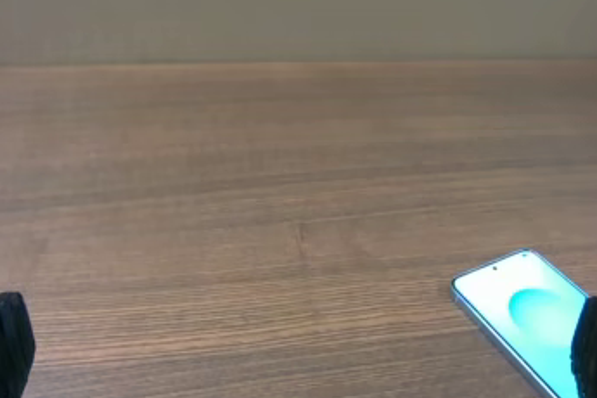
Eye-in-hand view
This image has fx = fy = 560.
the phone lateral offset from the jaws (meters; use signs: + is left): -0.122
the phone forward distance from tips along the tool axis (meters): 0.178
